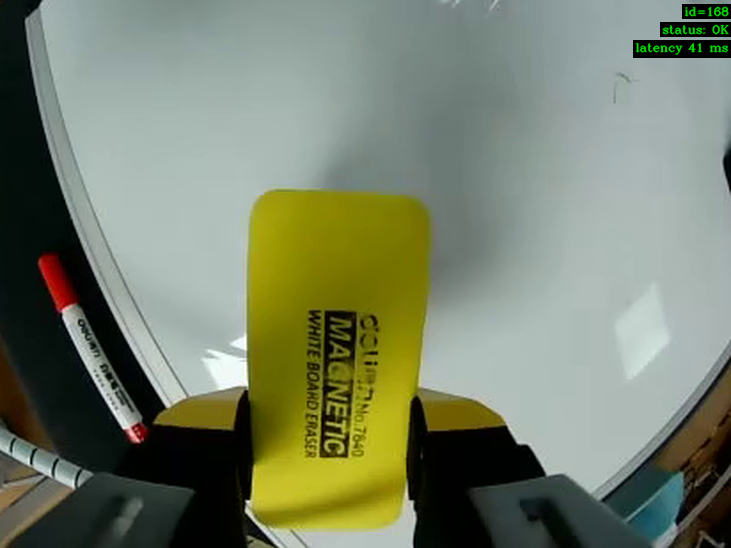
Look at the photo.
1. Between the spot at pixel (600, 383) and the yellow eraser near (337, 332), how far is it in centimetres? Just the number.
20.9
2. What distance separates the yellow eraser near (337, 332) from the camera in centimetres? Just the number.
9.4
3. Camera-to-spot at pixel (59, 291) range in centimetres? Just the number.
17.0
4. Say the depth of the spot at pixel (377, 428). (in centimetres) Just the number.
9.5
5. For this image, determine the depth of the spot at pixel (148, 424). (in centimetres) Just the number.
18.9
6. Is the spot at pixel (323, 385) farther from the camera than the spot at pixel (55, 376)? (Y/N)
N
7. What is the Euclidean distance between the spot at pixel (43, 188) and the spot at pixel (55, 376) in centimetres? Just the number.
12.7
